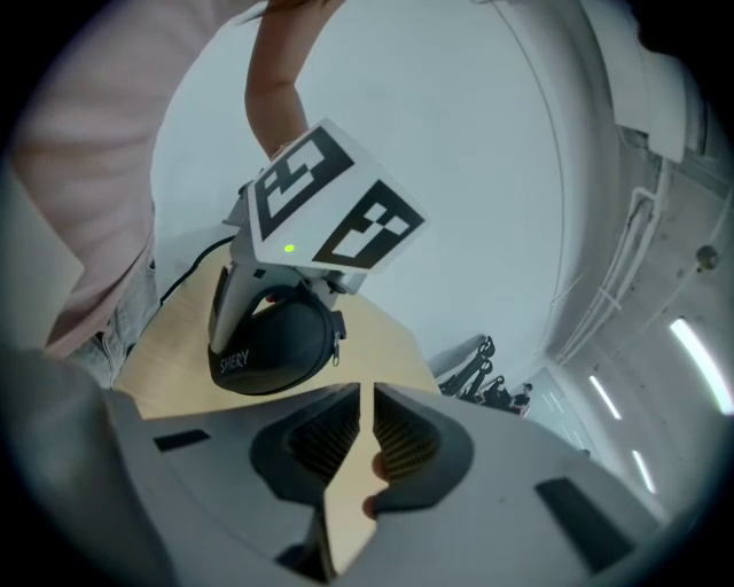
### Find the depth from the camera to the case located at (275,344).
0.122 meters

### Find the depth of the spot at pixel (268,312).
0.127 meters

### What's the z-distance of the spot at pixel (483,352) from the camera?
1.337 meters

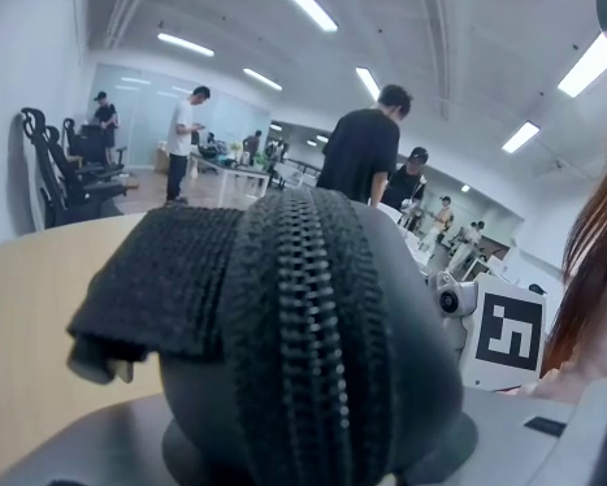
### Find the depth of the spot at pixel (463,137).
3.441 meters

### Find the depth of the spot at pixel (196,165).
4.225 meters

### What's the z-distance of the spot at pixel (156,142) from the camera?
3.745 meters

